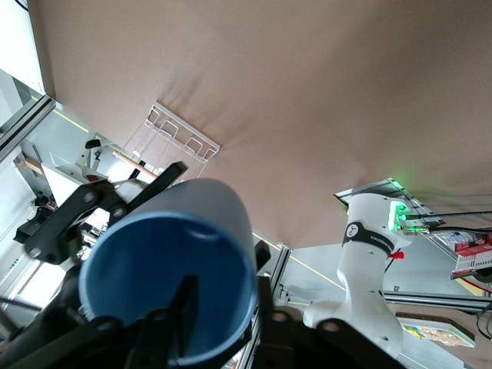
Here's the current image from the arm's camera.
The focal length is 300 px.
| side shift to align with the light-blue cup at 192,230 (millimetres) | 33 left |
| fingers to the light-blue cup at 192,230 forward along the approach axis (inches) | 3 |
